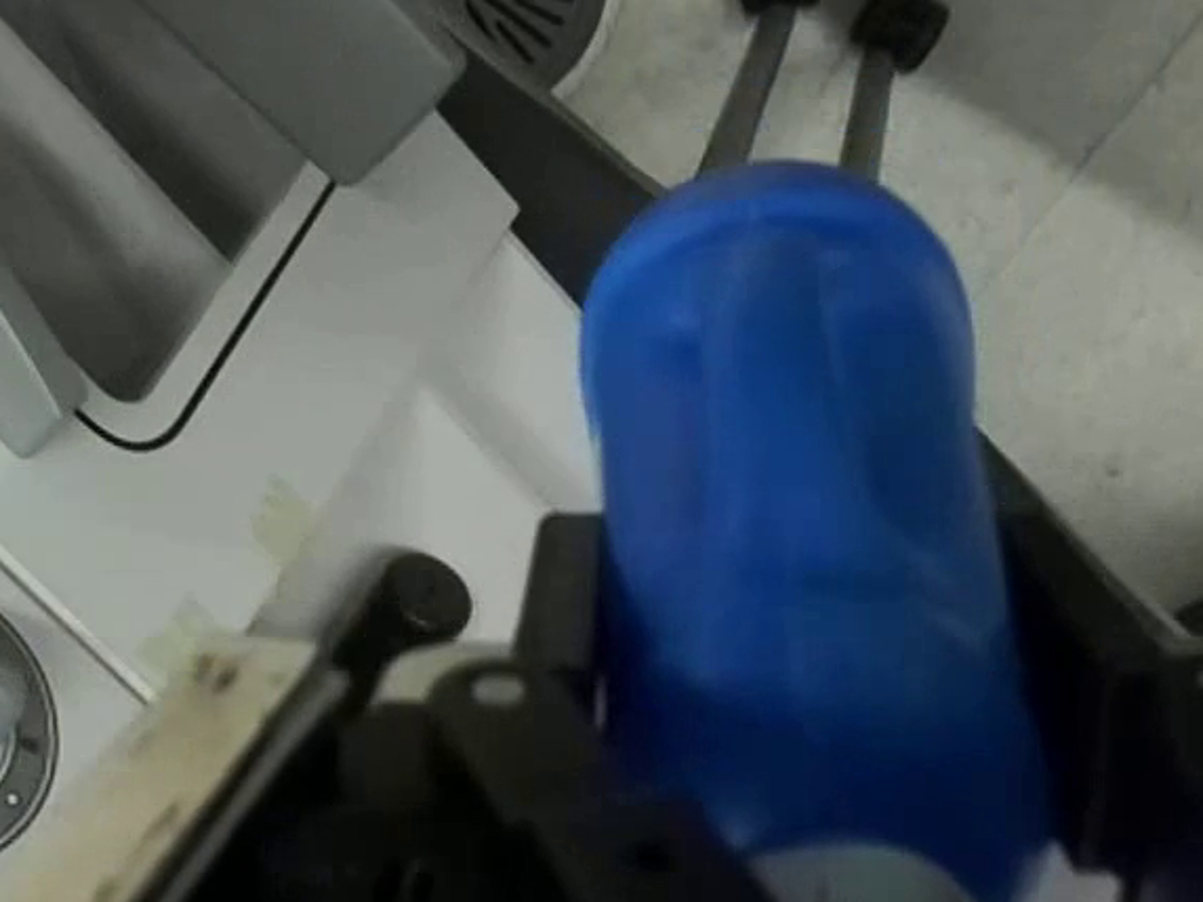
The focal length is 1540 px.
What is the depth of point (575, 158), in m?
0.611
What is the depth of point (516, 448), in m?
0.531
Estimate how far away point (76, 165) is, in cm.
43.1
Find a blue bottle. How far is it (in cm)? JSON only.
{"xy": [810, 596], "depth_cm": 13.5}
